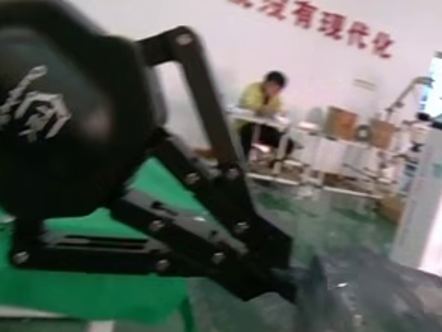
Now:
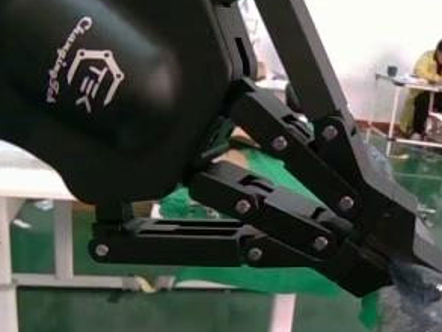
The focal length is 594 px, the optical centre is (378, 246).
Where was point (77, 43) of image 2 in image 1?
[30, 86]
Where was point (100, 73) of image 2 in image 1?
[46, 112]
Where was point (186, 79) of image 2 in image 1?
[119, 123]
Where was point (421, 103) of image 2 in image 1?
[245, 134]
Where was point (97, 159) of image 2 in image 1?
[30, 181]
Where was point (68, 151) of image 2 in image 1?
[2, 173]
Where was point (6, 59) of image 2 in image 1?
out of view
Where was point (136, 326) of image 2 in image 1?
out of view
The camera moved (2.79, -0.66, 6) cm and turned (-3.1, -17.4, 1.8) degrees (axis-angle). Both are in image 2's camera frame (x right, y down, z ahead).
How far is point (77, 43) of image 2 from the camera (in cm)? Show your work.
In image 1: (30, 86)
Lens distortion: too large to triangulate
Depth by eye ~ 16.4 cm
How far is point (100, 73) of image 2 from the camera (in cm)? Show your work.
In image 1: (46, 112)
Lens distortion: small
With the camera's turn undone = (46, 112) rotated by (3.1, 17.4, -1.8) degrees = (247, 101)
Parallax in x = 247 - 100 = 147 px
Pixels from centre = 247 - 378 = -131 px
Depth = (focal length * move right - pixels from centre * move ahead) / parallax = (594 * 2.79 - (-131) * 6) / 147 = (1657.26 - (-786)) / 147 = 2443.26 / 147 = 16.6 cm
